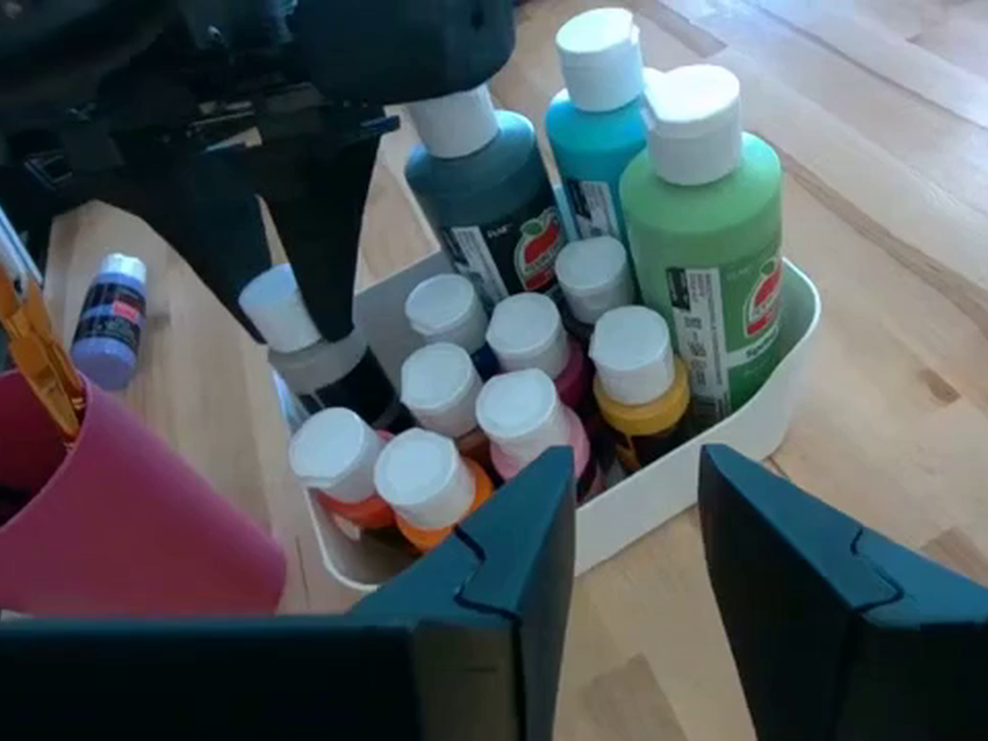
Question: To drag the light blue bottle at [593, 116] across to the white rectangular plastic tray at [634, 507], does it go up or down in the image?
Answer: Down

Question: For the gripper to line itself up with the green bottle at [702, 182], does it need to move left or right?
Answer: Right

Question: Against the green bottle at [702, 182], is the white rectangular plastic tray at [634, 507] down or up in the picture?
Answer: Down

